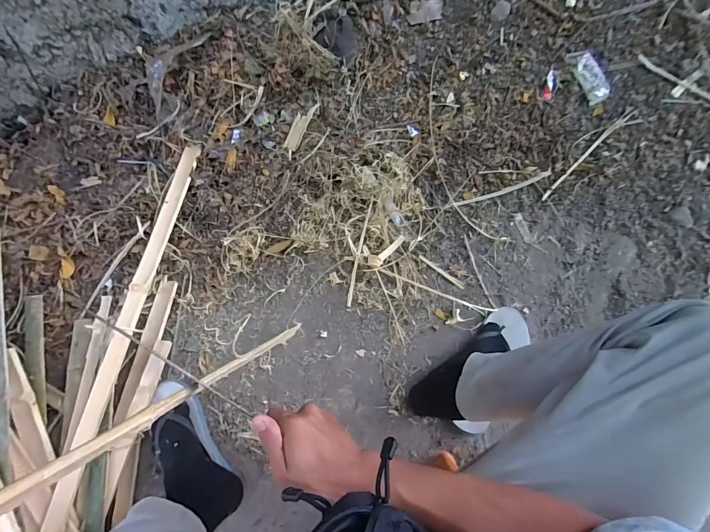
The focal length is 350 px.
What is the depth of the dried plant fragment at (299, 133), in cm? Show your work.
Endpoints: (317, 103), (289, 159)
Real span ≈ 13.2 cm
Span in the image = √((317 − 289)² + (159 − 103)²) = 63 px
Depth = focal length × real span ÷ span in the image = 350 × 13.2 ÷ 63 = 73.3 cm
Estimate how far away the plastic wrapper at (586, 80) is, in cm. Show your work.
Endpoints: (575, 52), (602, 101)
Real span ≈ 13.3 cm
Span in the image = √((602 − 575)² + (101 − 52)²) = 56 px
Depth = focal length × real span ÷ span in the image = 350 × 13.3 ÷ 56 = 83.1 cm
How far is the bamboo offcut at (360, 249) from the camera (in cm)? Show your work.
Endpoints: (370, 202), (347, 308)
Real span ≈ 22.7 cm
Span in the image = √((370 − 347)² + (308 − 202)²) = 108 px
Depth = focal length × real span ÷ span in the image = 350 × 22.7 ÷ 108 = 73.6 cm
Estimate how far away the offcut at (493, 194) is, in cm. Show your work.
Endpoints: (446, 207), (551, 172)
Real span ≈ 25.2 cm
Span in the image = √((551 − 446)² + (207 − 172)²) = 111 px
Depth = focal length × real span ÷ span in the image = 350 × 25.2 ÷ 111 = 79.5 cm
